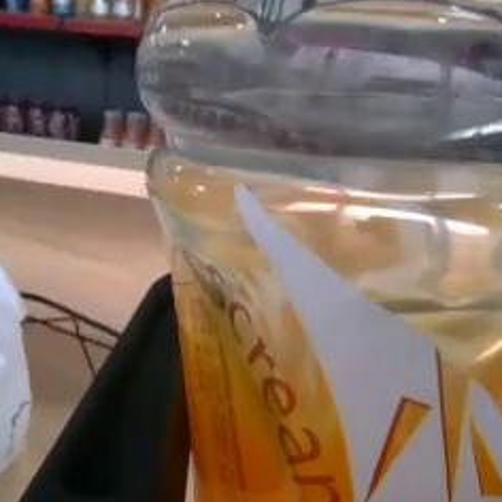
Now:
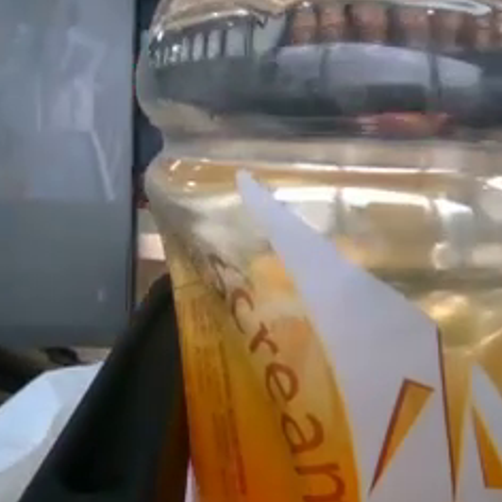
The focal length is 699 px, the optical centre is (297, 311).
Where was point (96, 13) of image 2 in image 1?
out of view
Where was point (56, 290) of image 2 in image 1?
out of view
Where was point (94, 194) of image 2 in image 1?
out of view
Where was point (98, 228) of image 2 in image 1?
out of view
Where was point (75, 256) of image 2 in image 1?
out of view
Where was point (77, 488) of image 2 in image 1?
on the gripper
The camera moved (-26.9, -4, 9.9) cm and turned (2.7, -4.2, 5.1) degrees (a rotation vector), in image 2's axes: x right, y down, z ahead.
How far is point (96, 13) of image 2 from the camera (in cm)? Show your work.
Same point in image 1: out of view, so can't triangulate
Depth: about 46.1 cm
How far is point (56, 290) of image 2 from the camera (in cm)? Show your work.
Same point in image 1: out of view, so can't triangulate
Depth: about 46.6 cm
